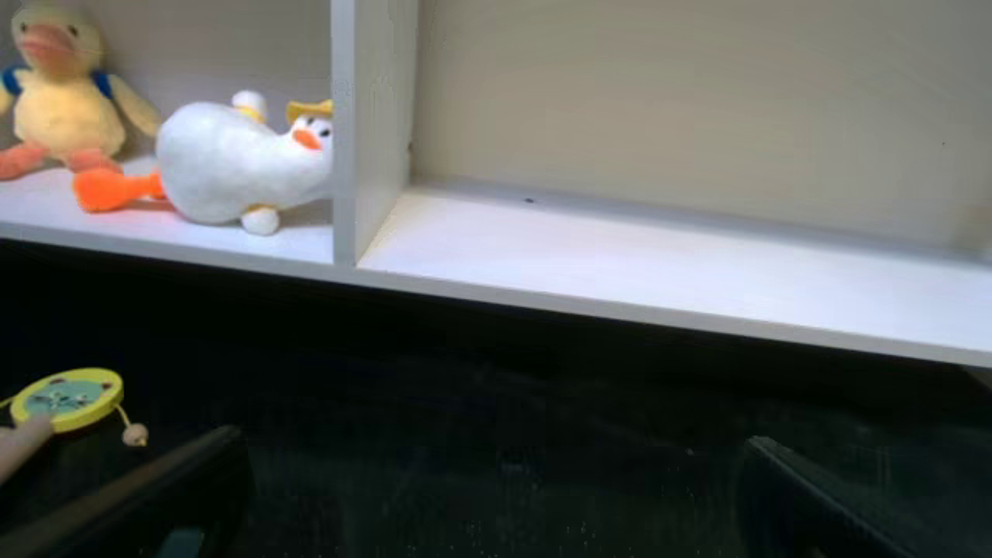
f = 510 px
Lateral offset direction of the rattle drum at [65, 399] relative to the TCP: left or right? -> left
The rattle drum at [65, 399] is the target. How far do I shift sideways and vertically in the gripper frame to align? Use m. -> left 0.248 meters, down 0.119 meters
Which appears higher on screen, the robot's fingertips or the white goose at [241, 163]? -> the white goose at [241, 163]
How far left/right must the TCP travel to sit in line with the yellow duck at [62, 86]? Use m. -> left 0.319 meters
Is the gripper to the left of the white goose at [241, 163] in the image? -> no
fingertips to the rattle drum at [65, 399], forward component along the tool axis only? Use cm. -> 14.9 centimeters
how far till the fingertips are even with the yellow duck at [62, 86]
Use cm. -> 31.5 centimeters
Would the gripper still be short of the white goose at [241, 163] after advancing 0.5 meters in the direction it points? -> no
